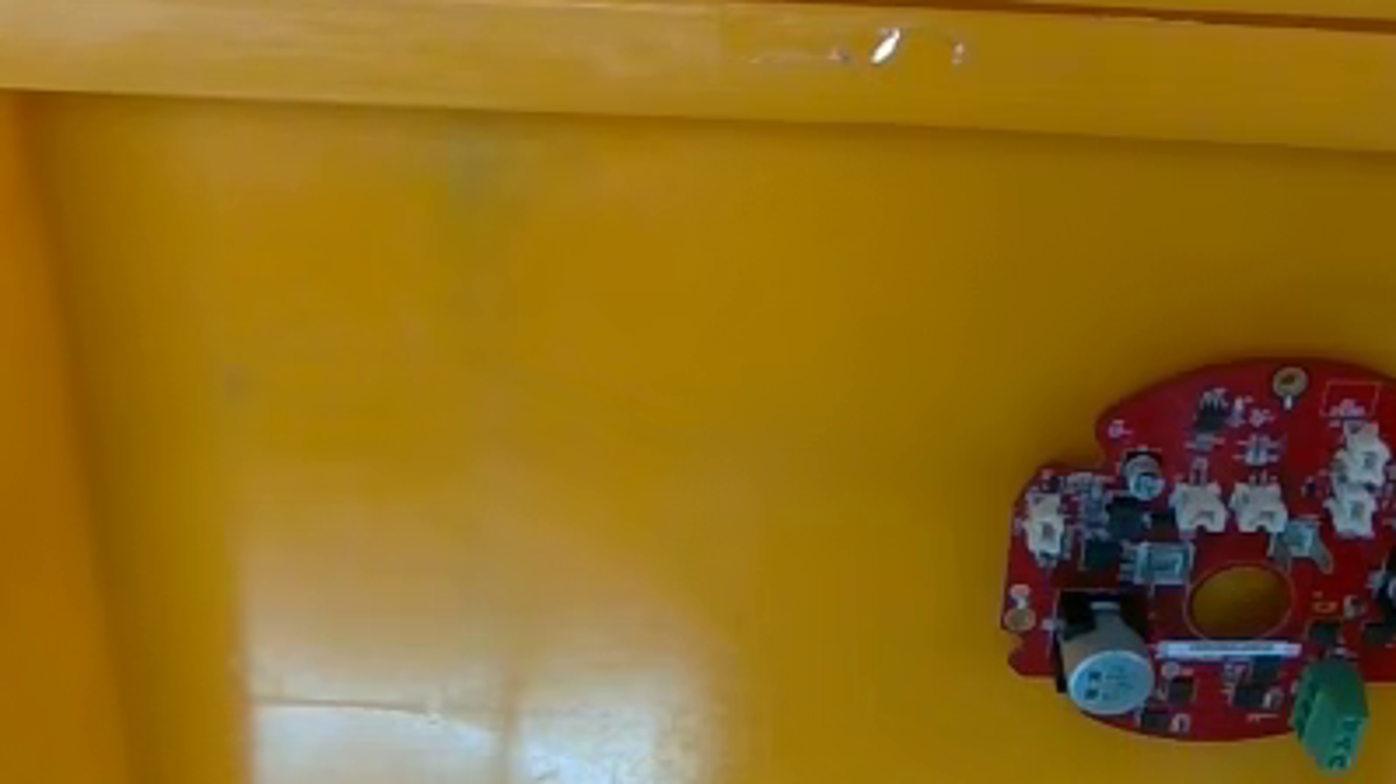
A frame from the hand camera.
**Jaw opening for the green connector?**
13 mm

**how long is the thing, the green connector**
21 mm

